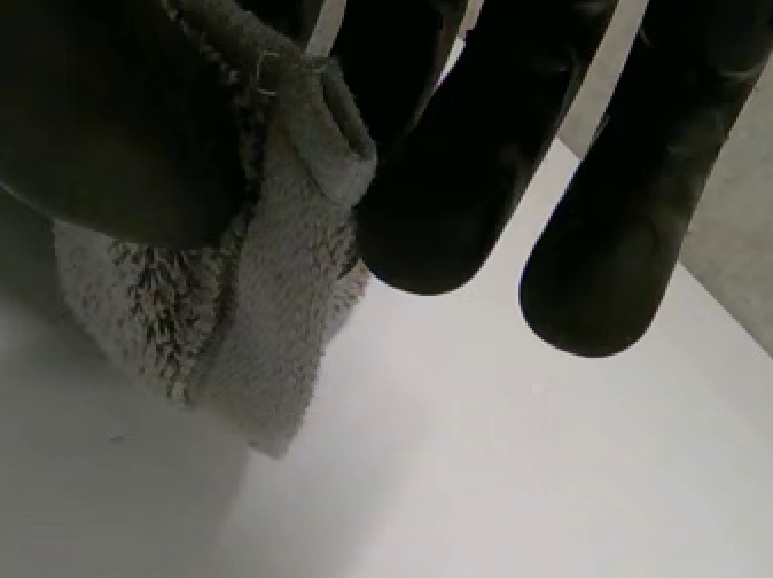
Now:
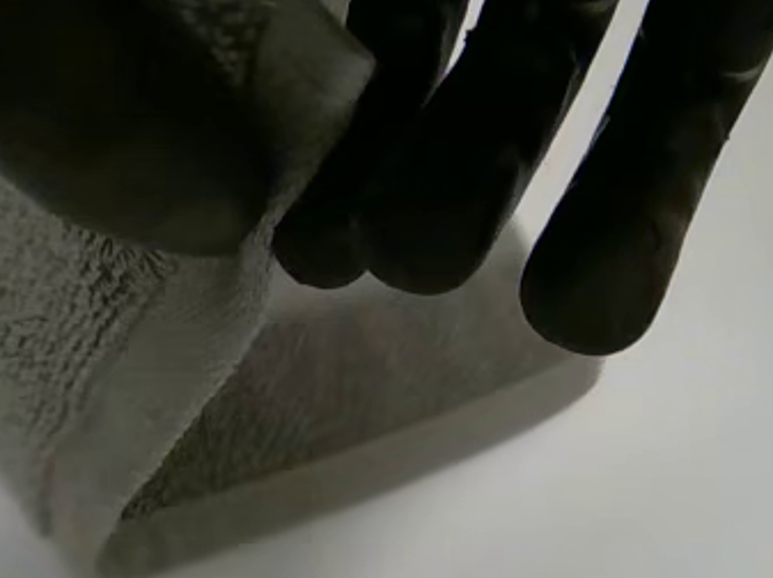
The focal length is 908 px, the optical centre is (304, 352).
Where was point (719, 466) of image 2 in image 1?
[654, 508]
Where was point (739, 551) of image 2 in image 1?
out of view
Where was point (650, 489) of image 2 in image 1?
[618, 547]
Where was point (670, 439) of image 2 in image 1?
[609, 489]
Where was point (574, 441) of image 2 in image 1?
[540, 511]
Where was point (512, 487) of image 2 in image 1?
out of view
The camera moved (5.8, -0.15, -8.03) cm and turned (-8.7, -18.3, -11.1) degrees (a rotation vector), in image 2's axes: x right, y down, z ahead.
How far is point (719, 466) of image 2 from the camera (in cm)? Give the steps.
Match in image 1: (654, 508)
Lens distortion: small
Without the rotation = (654, 508) rotated by (8.7, 18.3, 11.1) degrees = (1001, 492)
Disparity in x = 1001 - 719 = 282 px
Pixels from centre = 1001 - 304 = 697 px
Depth = (focal length * move right - pixels from centre * move ahead) / disparity = (908 * 5.8 - 697 * (-8.03)) / 282 = (5266.4 - (-5596.91)) / 282 = 10863.31 / 282 = 38.5 cm
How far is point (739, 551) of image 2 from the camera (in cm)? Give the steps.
Match in image 1: out of view, so can't triangulate
Depth: about 37.1 cm
